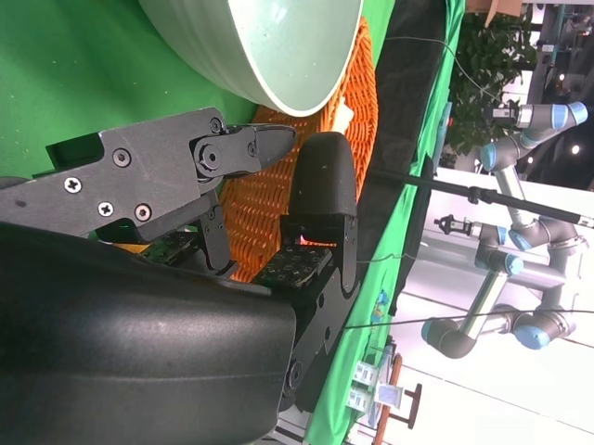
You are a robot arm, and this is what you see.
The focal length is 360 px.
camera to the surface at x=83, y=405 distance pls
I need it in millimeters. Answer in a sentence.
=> From the lens, the surface at x=83, y=405 is about 48 millimeters away.
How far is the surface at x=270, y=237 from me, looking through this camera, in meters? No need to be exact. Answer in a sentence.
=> The range from the camera to the surface at x=270, y=237 is 0.27 meters.
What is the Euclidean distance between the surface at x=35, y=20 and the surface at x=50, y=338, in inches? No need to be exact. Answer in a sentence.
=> Taking depth into account, the surface at x=35, y=20 and the surface at x=50, y=338 are 7 inches apart.
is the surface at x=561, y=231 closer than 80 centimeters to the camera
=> No
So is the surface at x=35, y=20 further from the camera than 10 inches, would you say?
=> No
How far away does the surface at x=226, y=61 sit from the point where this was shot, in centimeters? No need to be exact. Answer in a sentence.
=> The estimated depth of the surface at x=226, y=61 from the camera is 17 centimeters.
